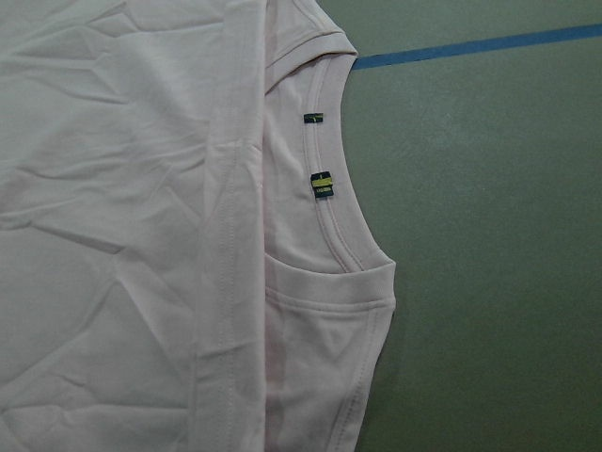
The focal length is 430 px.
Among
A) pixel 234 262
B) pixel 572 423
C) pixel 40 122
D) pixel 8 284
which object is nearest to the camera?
pixel 572 423

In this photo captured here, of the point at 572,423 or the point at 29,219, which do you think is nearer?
the point at 572,423

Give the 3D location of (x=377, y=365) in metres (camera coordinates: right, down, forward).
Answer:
(0.038, 0.071, 0.218)

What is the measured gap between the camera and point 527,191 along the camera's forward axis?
0.795ft

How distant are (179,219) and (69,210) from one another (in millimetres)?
78

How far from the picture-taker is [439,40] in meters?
0.295

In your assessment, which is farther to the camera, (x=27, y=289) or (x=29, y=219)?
(x=29, y=219)

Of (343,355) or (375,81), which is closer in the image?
(343,355)

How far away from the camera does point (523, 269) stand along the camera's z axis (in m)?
0.226

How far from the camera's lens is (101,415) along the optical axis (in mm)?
227

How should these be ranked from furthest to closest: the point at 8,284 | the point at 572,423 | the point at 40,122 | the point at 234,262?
the point at 40,122
the point at 8,284
the point at 234,262
the point at 572,423

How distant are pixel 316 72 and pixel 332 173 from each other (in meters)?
0.082

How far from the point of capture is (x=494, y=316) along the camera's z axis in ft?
0.717

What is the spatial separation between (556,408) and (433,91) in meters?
0.190

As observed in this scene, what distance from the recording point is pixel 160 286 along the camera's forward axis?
0.828ft

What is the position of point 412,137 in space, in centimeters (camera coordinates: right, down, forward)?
(6.8, -5.4, 26.8)

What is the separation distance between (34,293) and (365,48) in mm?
267

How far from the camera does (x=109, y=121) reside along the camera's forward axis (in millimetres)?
310

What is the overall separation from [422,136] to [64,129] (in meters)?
0.251

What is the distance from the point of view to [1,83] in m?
0.345

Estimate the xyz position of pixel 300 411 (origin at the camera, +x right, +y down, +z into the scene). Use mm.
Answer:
(-1, 92, 214)

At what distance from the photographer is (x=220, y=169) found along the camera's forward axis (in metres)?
0.274
